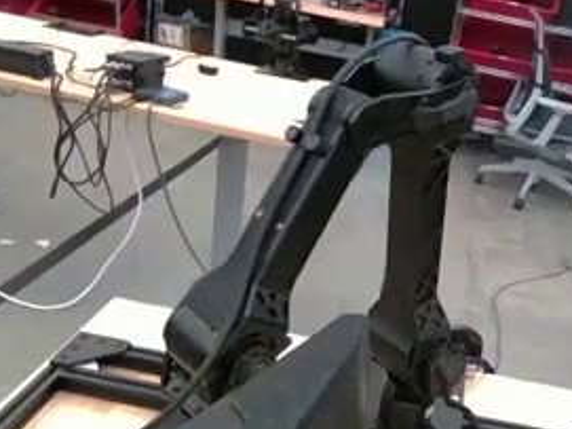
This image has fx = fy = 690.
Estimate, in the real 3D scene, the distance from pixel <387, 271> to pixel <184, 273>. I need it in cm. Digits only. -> 216.7
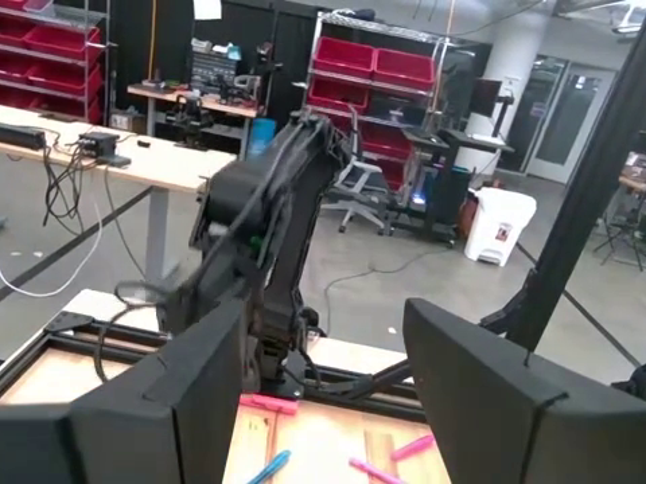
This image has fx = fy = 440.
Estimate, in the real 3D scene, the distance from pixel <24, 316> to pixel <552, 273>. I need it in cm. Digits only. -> 222.0
